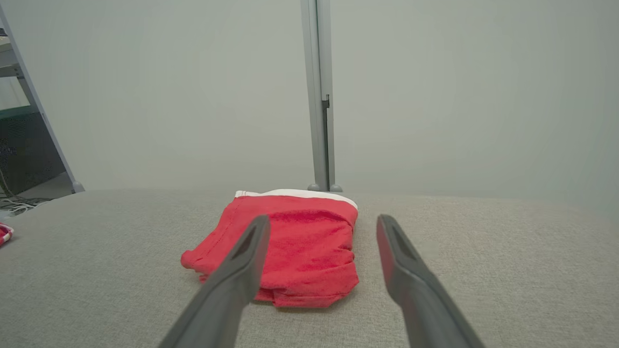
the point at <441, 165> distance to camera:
72cm
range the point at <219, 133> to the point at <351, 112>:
41cm
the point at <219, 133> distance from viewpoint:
84cm
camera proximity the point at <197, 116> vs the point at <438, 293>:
The point at <438, 293>
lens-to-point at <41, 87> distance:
92cm
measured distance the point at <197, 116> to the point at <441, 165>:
73cm
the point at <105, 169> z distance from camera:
100cm
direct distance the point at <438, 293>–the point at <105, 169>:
122cm
